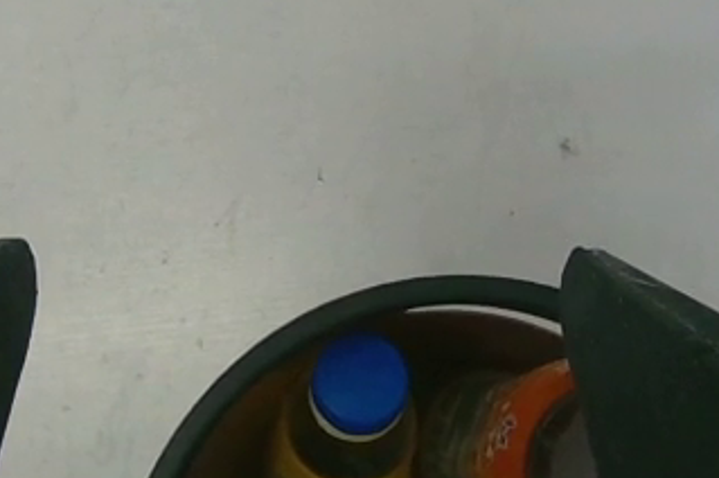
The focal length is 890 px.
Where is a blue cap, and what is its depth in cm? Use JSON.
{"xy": [359, 375], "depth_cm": 27.0}
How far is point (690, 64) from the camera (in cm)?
52.3
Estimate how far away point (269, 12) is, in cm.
54.5
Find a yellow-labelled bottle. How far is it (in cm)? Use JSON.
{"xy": [345, 434], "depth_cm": 27.3}
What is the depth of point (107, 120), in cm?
53.2
